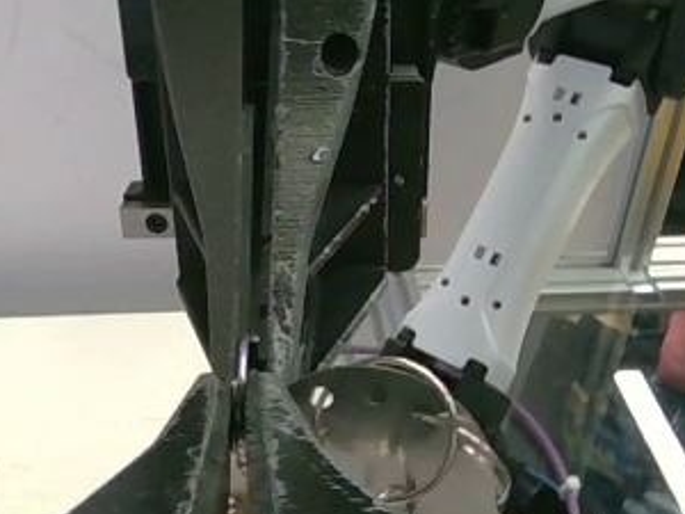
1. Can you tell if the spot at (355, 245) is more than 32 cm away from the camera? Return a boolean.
False
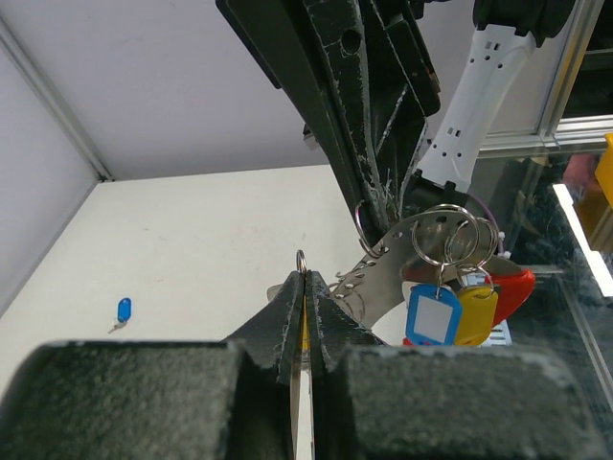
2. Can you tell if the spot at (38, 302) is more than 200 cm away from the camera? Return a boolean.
False
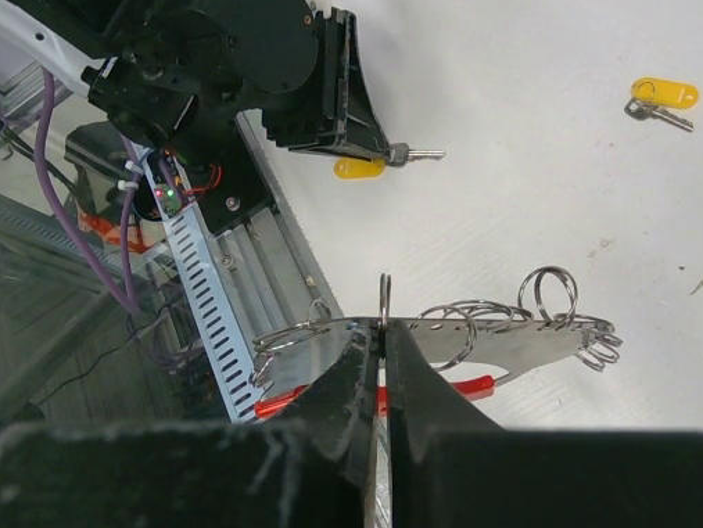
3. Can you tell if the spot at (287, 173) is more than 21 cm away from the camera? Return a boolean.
True
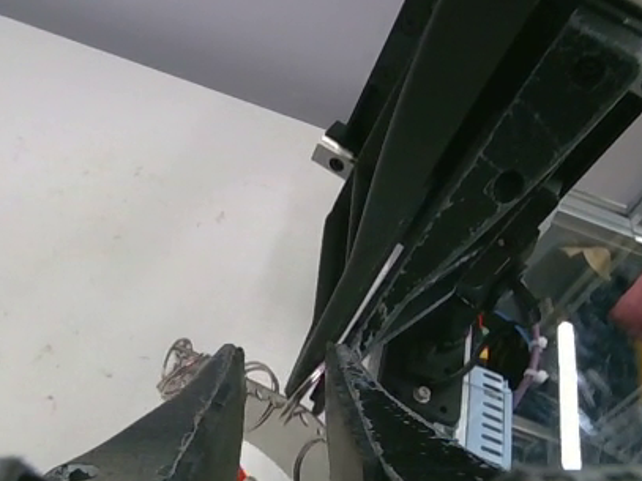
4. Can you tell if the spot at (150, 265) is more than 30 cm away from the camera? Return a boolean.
True
